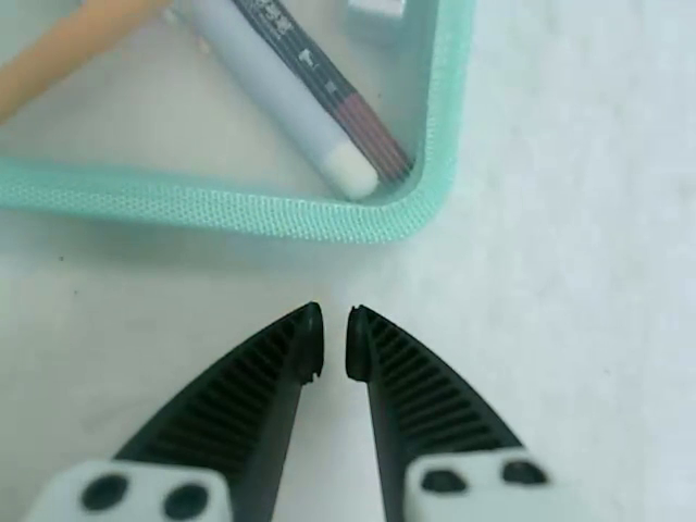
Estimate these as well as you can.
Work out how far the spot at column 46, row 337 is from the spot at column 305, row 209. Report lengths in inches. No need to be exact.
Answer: Estimated: 4 in.
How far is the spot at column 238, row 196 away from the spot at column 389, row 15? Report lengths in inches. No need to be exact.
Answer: About 3 in, straight-line.
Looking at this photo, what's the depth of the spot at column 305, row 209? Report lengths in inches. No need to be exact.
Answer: The spot at column 305, row 209 sits about 6 in away.
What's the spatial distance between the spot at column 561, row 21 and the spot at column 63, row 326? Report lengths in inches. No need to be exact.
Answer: They're about 8 in apart.
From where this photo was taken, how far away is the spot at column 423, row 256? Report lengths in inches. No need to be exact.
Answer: Around 7 in.
